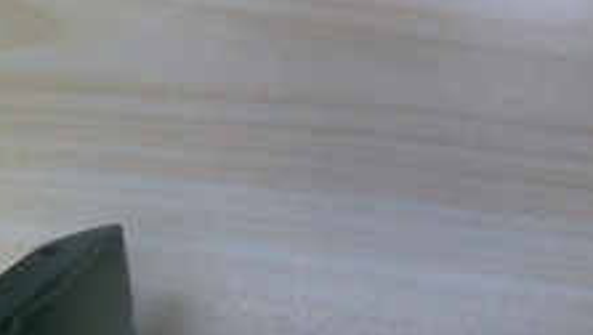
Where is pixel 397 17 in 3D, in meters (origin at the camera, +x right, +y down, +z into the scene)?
(0.023, -0.034, 0.134)

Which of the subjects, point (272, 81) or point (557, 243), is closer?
point (557, 243)

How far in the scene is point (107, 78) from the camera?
0.13 m

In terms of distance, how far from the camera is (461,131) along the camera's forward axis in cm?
11.8

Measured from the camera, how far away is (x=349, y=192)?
11.4 centimetres

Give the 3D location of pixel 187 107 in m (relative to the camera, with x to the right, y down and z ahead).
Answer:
(-0.023, -0.012, 0.126)

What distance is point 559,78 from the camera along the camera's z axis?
0.12 m

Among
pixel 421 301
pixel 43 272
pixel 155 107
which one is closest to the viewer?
pixel 43 272

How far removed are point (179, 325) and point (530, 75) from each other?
89 mm

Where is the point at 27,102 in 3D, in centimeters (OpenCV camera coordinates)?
(-5.6, -1.3, 13.1)

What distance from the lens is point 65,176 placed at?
0.12m

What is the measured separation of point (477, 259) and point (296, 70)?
2.21 inches

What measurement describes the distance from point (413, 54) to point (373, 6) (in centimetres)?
1.6

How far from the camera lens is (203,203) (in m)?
0.12

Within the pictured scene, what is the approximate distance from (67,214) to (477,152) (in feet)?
0.27

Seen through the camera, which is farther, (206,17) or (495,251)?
(206,17)

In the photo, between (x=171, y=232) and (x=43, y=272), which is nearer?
(x=43, y=272)

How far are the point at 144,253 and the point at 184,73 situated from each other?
42mm

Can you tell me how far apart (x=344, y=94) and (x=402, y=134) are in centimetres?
1.6

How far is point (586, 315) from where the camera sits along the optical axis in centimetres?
9.8

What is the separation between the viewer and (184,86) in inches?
5.08

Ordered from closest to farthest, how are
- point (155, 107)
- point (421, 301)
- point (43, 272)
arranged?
point (43, 272) < point (421, 301) < point (155, 107)

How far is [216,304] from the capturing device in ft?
0.35
